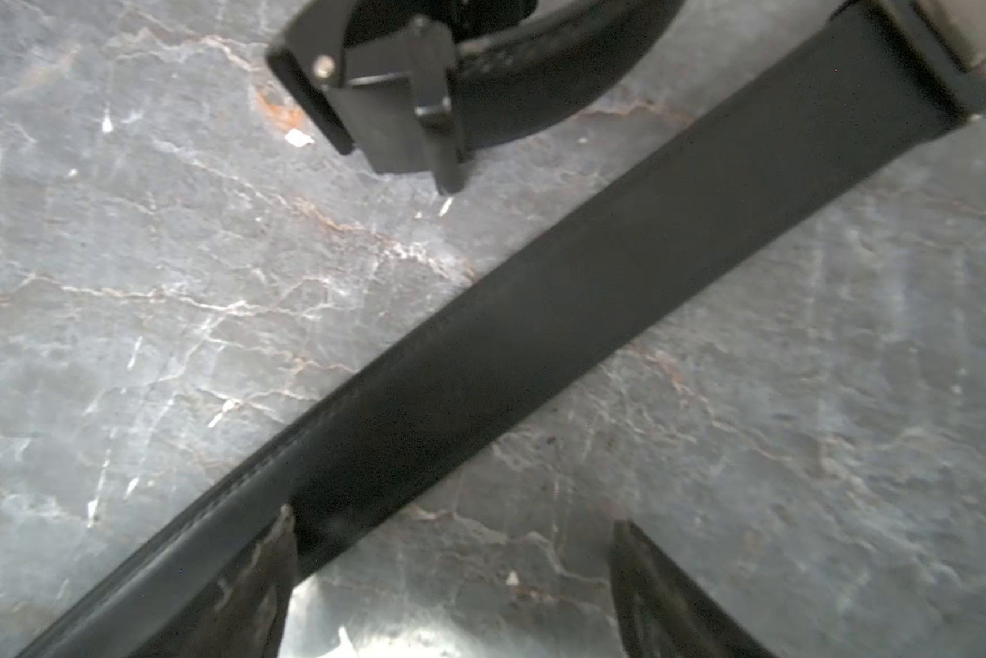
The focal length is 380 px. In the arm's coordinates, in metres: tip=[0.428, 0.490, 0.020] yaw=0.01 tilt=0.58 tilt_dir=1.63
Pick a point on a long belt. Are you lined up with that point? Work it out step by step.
Long belt: pixel (912, 60)
Where the gripper would land: (467, 533)
Offset right in the picture ≈ 0.110 m
Offset up in the picture ≈ 0.112 m
Picture right, in the arm's axes = (cos(yaw), sin(yaw)) = (cos(0.01), sin(0.01)) = (1.000, 0.010)
Picture up, in the arm's axes = (-sin(yaw), cos(yaw)) = (-0.010, 1.000)
Move = offset right · picture right + offset up · picture up = 0.110 · (1.000, 0.010) + 0.112 · (-0.010, 1.000) = (0.109, 0.113) m
New position = tip + move = (0.428, 0.490) + (0.109, 0.113) = (0.537, 0.603) m
Length of the move = √(0.109² + 0.113²) = 0.157 m
Lined up (within 0.02 m)? 0.157 ≥ 0.02, so no
